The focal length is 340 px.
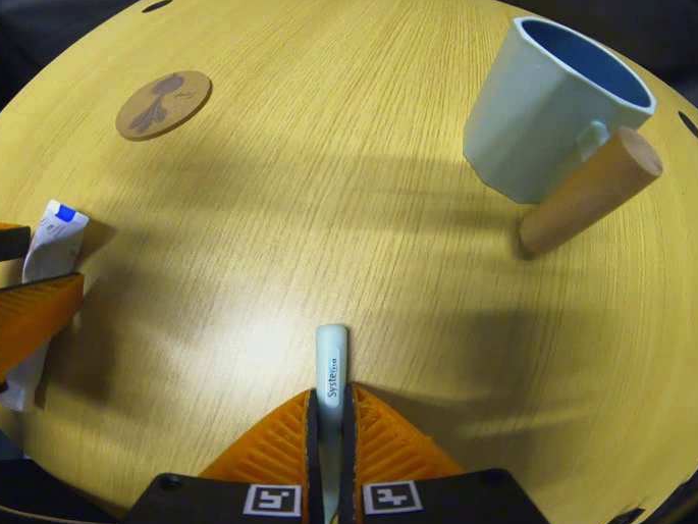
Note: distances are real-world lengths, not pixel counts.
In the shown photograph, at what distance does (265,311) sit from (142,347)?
7.4cm

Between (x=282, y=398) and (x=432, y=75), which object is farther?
(x=432, y=75)

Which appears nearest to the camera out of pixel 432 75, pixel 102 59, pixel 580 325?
pixel 580 325

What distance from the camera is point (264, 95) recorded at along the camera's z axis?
201 mm

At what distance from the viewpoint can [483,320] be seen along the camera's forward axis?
15.3 centimetres

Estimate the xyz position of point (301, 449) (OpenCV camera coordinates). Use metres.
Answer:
(-0.014, 0.067, 0.086)

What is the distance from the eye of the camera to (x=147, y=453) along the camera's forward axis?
0.12 m

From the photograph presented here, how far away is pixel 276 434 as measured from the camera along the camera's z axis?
94 mm

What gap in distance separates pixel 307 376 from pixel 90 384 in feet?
0.44

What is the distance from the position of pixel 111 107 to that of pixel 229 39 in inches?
5.34

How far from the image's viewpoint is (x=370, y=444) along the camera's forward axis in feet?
0.29

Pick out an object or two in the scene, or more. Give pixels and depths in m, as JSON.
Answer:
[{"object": "cup", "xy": [541, 123], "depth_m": 0.116}, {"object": "desktop", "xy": [247, 334], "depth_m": 0.149}, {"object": "stiff toothbrush", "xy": [331, 365], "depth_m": 0.135}]

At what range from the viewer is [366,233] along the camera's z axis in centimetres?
16.7

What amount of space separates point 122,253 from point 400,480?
0.19 metres

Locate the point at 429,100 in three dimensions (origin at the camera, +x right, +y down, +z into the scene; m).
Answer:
(0.059, -0.129, 0.201)

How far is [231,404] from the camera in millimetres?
137

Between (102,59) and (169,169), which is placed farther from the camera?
(102,59)

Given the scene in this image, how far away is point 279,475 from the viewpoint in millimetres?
71
